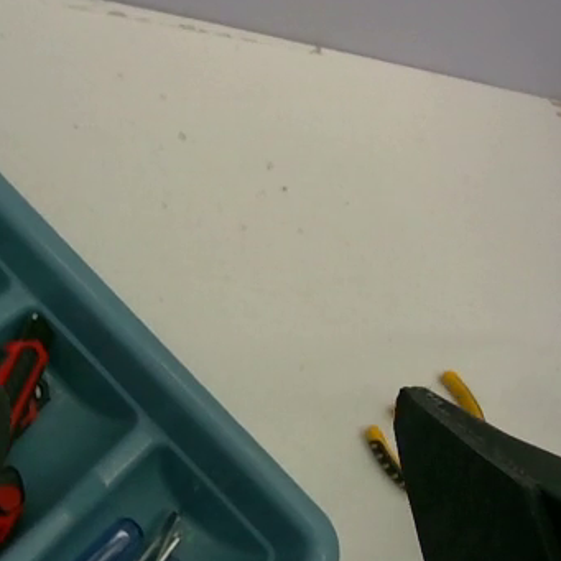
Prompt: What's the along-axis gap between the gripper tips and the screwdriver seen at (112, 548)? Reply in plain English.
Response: The approach depth from the fingertips to the screwdriver seen at (112, 548) is about 0.063 m.

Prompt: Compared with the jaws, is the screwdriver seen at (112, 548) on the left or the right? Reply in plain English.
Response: The screwdriver seen at (112, 548) lies to the gripper's left.

